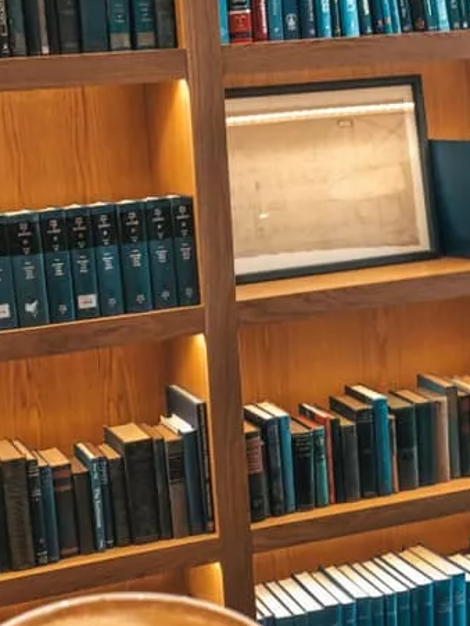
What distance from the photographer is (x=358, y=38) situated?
2110 millimetres

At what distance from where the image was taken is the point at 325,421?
2.28 metres

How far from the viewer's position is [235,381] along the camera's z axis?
2.09 meters

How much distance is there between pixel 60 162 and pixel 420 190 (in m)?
0.84

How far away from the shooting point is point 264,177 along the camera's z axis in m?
2.30

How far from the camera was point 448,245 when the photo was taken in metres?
2.47

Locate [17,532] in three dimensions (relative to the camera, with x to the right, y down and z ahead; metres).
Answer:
(-0.43, 0.43, 1.99)

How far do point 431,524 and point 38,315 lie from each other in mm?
1222

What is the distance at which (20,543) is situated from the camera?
78.1 inches

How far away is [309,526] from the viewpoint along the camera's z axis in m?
2.19

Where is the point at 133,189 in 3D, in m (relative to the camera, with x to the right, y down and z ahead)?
(-0.22, -0.27, 2.26)

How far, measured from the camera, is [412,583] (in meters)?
2.35

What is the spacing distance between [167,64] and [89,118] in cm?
29

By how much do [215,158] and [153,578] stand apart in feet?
3.29

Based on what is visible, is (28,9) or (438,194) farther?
(438,194)

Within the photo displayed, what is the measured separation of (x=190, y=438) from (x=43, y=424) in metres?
0.36

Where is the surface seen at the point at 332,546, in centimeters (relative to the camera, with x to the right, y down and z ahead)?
(24, 57, 251)

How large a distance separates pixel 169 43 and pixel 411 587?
1286 millimetres

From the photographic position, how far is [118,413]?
2.29m

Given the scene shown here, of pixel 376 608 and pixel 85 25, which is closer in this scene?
pixel 85 25

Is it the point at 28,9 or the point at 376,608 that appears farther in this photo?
the point at 376,608
